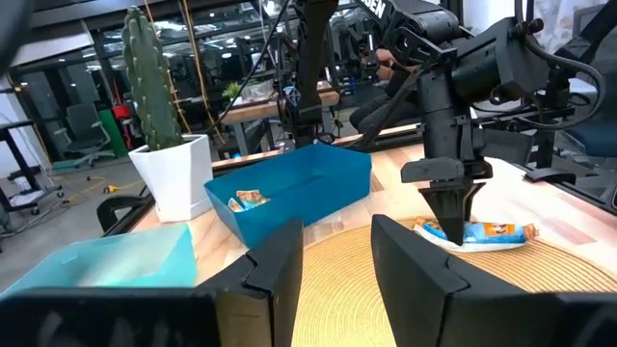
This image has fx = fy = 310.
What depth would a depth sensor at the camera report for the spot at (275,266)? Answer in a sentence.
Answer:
It's roughly 0.07 metres from the lens.
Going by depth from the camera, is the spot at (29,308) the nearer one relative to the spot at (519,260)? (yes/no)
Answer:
Yes
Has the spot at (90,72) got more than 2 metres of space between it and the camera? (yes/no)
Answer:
Yes
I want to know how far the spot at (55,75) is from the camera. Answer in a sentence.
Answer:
It's 3.83 metres away.
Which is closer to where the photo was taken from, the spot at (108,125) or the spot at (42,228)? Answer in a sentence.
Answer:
The spot at (42,228) is closer to the camera.
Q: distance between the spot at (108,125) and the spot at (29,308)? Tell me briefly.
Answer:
Roughly 4.90 metres.
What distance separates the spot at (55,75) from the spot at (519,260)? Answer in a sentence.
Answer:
It comes to 5.06 metres.
